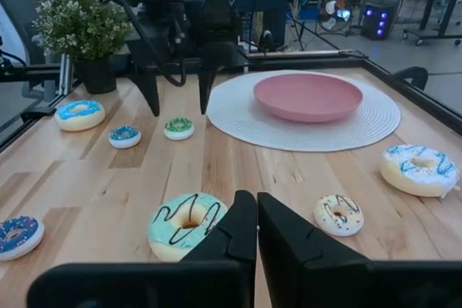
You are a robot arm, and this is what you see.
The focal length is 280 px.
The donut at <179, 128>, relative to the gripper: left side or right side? Left
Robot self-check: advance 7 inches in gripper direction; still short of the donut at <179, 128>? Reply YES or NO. YES
